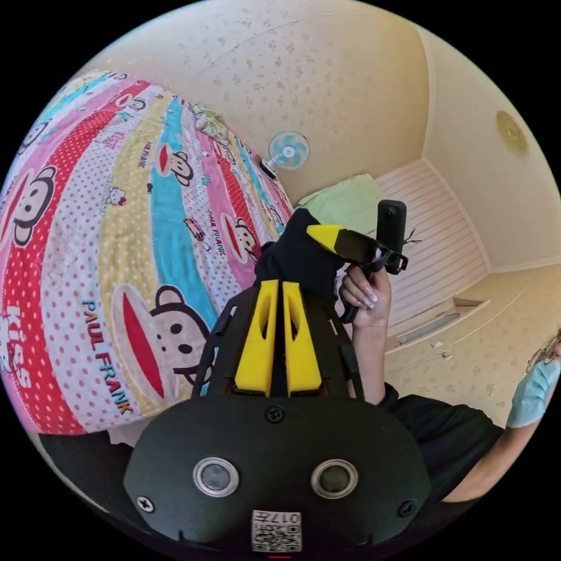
In the comparison between the surface at 204,260 and the surface at 160,306, the closer to the camera is the surface at 160,306.
The surface at 375,214 sits 71.9 in from the camera.
In the real scene, the surface at 187,270 and the surface at 160,306 are separated by 4.1 in, point to point.
The surface at 187,270 has a depth from the camera of 12.0 in.
From where the picture was taken, the surface at 190,362 is about 8.9 in away.
